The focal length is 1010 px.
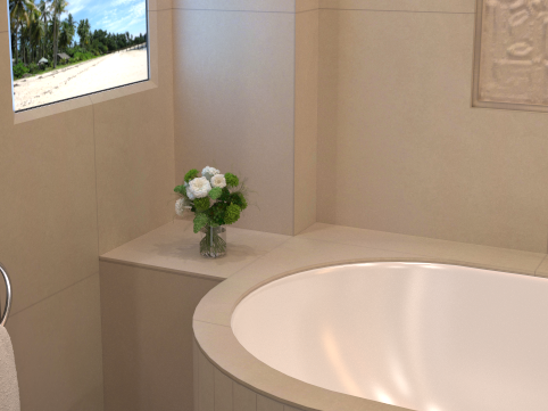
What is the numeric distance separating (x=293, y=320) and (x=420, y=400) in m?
0.37

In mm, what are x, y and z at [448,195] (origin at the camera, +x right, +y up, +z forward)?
(459, 28, 2686)

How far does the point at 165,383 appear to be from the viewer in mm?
2571

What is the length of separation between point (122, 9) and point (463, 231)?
1064mm

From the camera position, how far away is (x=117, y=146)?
2585 mm

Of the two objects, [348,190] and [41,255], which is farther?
[348,190]

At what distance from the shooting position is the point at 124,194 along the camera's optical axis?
8.66 feet

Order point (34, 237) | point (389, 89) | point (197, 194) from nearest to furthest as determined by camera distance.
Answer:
1. point (34, 237)
2. point (197, 194)
3. point (389, 89)

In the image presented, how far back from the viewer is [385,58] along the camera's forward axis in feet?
8.76

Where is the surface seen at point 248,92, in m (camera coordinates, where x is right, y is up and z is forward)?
(-0.07, 0.30, 2.70)

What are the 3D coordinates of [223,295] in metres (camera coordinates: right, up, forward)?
(-0.12, -0.20, 2.30)

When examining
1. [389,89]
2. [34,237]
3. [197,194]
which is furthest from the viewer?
[389,89]

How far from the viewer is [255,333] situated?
235 centimetres

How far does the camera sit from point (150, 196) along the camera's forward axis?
276cm

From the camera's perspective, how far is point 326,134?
279 centimetres

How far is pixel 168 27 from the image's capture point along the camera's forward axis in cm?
274

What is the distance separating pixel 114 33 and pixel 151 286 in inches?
25.5

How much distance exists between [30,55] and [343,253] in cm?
93

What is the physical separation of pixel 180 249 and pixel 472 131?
2.67 ft

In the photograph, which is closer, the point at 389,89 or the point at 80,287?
the point at 80,287

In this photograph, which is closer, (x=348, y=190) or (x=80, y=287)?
(x=80, y=287)

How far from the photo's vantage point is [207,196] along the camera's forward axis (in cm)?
252

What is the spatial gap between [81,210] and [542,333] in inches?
45.4
